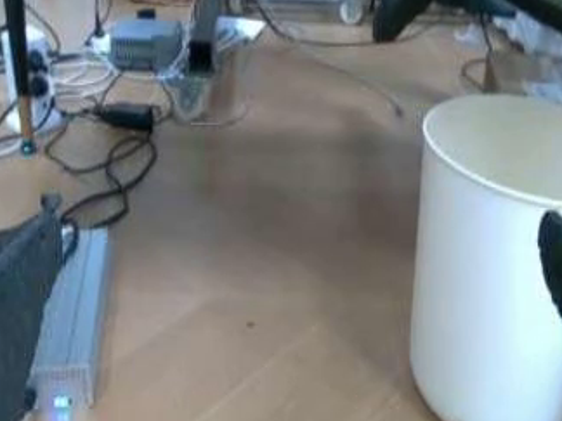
Estimate the true distance between the surface at (210, 59) and the surface at (543, 416). (in mm) Leave out the unit.
863
Determine whether the surface at (264, 402) is positioned farther from the camera than the surface at (557, 90). Yes or no?
No
Say the depth of the surface at (210, 59). (in mm) Leave out the unit.
1225
What depth would a depth sensor at the camera report for the surface at (283, 239) in mm? Leave out the unit.
944
